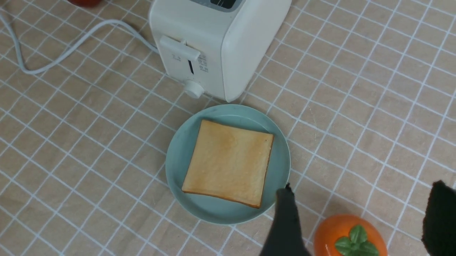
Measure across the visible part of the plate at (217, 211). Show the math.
True size: about 19.0 cm
Edge pixels: (194, 216), (260, 112)
Size in pixels = sqrt((260 - 194)^2 + (216 - 112)^2) = 123 px
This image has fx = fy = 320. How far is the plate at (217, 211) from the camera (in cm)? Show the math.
Distance from the camera = focal length * true size / size in pixels = 320 * 19.0 / 123 = 49.4 cm
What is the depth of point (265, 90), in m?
0.555
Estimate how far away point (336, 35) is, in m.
0.590
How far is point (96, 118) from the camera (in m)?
0.557
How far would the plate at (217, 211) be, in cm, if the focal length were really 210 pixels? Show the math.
Distance from the camera = focal length * true size / size in pixels = 210 * 19.0 / 123 = 32.4 cm
